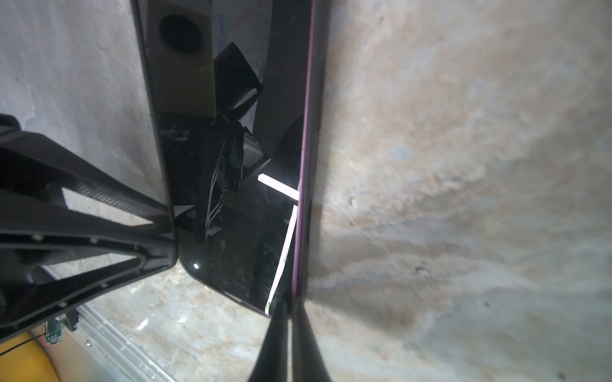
Need the vertical delta between the gripper's pointing axis and the phone seen at x=266, y=78 in tool coordinates. Give it in inches. Tell me briefly. Go 3.4 in up.
To get my fingers lined up with the phone seen at x=266, y=78, which way and how far do I move sideways, in inches? Tell me briefly. That's 0.3 in to the left.
By how much should the gripper move forward to bring its tips level with the phone seen at x=266, y=78, in inches? Tell me briefly. About 0.8 in.
